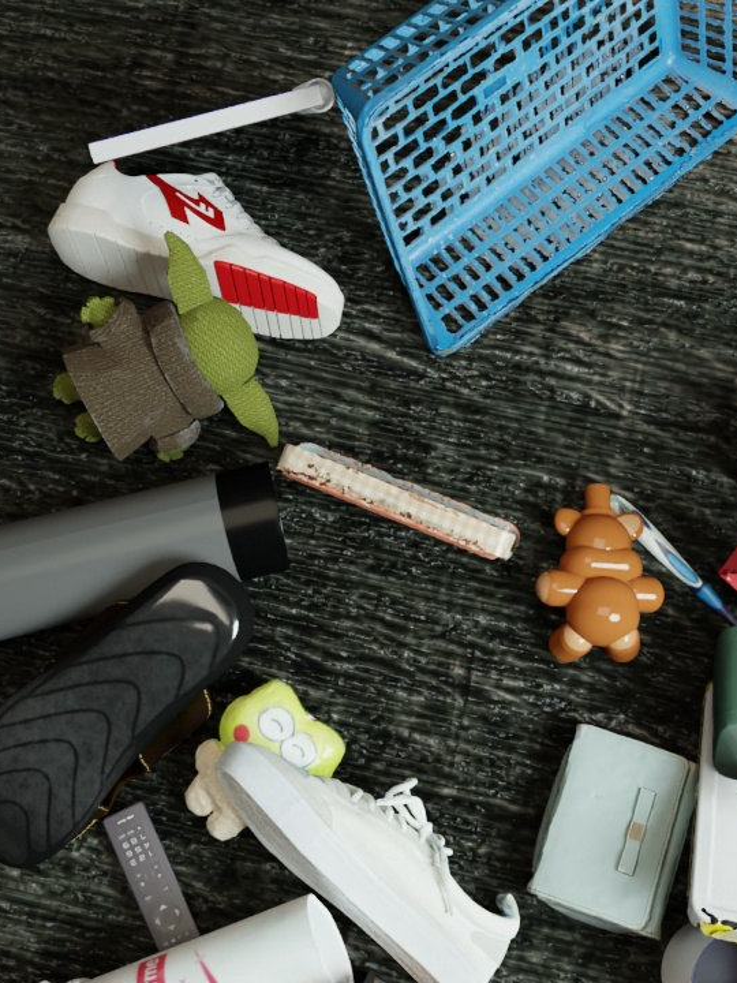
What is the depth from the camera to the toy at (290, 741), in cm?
89.3
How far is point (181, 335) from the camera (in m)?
0.905
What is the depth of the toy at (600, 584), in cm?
92.6
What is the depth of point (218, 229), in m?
0.943
